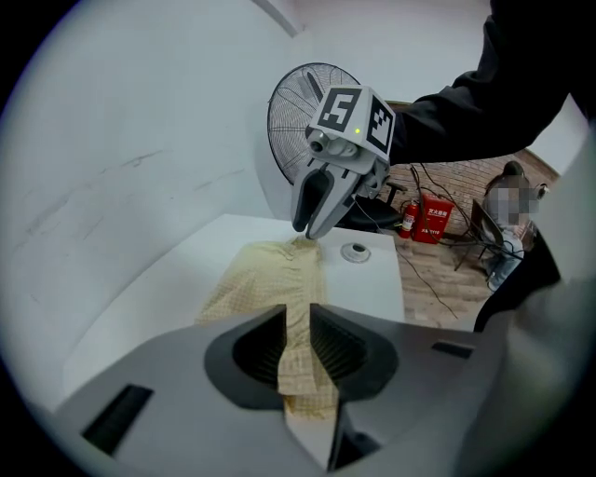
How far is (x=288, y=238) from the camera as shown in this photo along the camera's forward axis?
1.143 feet

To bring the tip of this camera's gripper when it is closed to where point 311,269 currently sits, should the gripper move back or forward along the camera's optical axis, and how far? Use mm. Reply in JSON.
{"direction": "forward", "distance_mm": 149}

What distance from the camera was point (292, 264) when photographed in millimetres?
275

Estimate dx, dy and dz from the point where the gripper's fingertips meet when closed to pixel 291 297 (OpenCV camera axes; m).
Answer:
(-0.021, 0.041, 0.104)

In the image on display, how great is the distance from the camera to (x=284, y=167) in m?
0.58

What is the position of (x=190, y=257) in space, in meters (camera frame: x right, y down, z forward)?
(-0.294, 0.051, 0.323)

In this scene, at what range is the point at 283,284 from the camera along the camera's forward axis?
0.776 feet

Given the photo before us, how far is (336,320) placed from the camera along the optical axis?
8.2 cm

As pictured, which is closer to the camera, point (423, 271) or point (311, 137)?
point (311, 137)

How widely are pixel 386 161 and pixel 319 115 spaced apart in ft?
0.32

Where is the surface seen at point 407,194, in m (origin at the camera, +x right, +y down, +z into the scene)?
(1.094, -0.451, 1.172)

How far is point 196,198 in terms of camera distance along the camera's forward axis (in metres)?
0.42

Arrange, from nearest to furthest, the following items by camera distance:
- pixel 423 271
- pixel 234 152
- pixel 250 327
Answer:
pixel 250 327 < pixel 234 152 < pixel 423 271

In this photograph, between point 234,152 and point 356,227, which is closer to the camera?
point 234,152

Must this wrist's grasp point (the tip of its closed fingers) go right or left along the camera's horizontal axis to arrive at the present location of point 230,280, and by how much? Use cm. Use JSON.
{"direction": "left", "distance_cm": 14.0}

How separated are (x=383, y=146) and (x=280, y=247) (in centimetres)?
26.9

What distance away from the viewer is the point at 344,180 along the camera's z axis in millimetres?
161

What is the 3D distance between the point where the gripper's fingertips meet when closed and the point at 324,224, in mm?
105

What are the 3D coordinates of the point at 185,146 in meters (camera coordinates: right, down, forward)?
(-0.365, -0.298, 0.330)

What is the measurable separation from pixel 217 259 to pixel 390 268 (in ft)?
1.25

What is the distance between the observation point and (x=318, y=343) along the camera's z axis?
99 mm

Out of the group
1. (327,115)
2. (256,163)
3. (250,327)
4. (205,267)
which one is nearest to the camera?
(250,327)

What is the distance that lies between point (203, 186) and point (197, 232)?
0.543 feet

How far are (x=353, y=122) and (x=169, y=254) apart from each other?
53.2 cm

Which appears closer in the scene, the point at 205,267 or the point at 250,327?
the point at 250,327

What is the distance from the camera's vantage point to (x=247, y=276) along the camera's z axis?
25.5 centimetres

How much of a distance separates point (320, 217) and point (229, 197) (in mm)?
506
